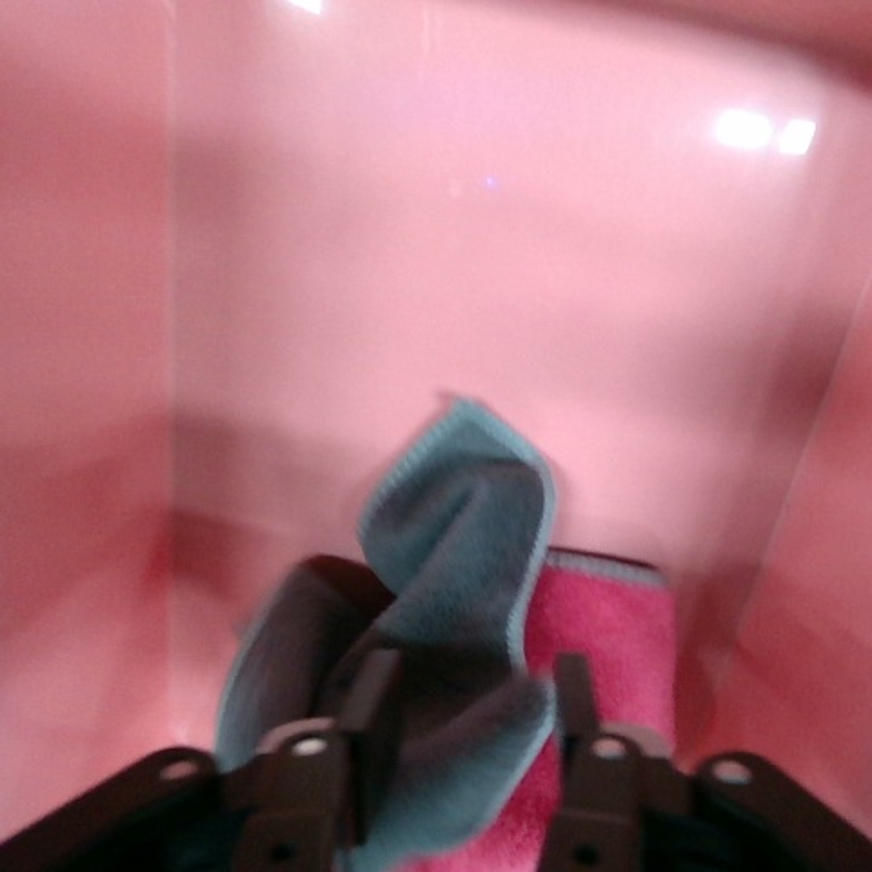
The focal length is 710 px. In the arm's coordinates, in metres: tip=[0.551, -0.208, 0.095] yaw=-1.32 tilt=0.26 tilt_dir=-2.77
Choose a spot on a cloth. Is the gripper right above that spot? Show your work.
Cloth: pixel (462, 547)
Going straight down, the gripper lands at: (481, 694)
Error right in the image ~ -0.007 m
Error up in the image ~ 0.009 m
Image right, in the arm's axes = (cos(yaw), sin(yaw)) = (cos(-1.32), sin(-1.32)) = (0.248, -0.969)
Image up, in the arm's axes = (-sin(yaw), cos(yaw)) = (0.969, 0.248)
Move = error right * image right + error up * image up = -0.007 * (0.248, -0.969) + 0.009 * (0.969, 0.248) = (0.007, 0.009) m
New position = tip + move = (0.551, -0.208) + (0.007, 0.009) = (0.558, -0.199) m
Length of the move = sqrt(0.007**2 + 0.009**2) = 0.011 m
Lined up (within 0.02 m)? 0.011 < 0.02, so yes
